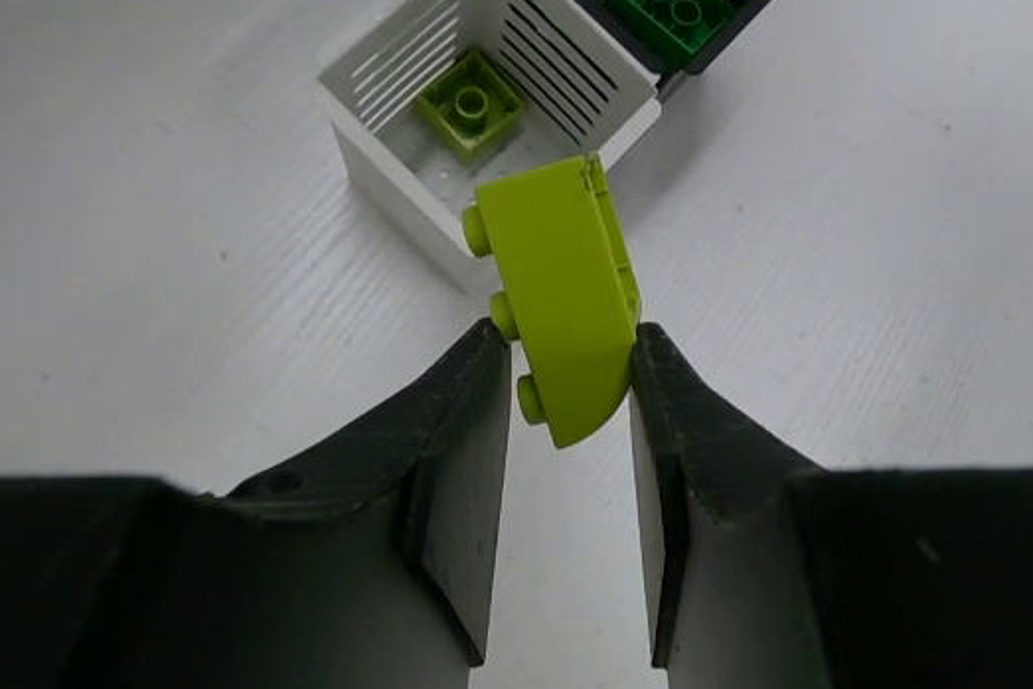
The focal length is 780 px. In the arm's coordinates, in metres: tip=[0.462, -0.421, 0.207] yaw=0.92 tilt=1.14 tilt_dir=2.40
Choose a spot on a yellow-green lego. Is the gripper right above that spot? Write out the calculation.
Yellow-green lego: pixel (546, 222)
Going straight down, the gripper lands at: (568, 335)
Error right in the picture: about -0.008 m
Error up in the picture: about 0.015 m
Picture right, in the arm's axes = (cos(yaw), sin(yaw)) = (cos(0.92), sin(0.92)) = (0.606, 0.796)
Picture up, in the arm's axes = (-sin(yaw), cos(yaw)) = (-0.796, 0.606)
Move = error right * picture right + error up * picture up = -0.008 * (0.606, 0.796) + 0.015 * (-0.796, 0.606) = (-0.017, 0.003) m
New position = tip + move = (0.462, -0.421) + (-0.017, 0.003) = (0.445, -0.418) m
Distance to move = sqrt((-0.017)^2 + 0.003^2) = 0.017 m
Lined up (within 0.02 m)? 0.017 < 0.02, so yes
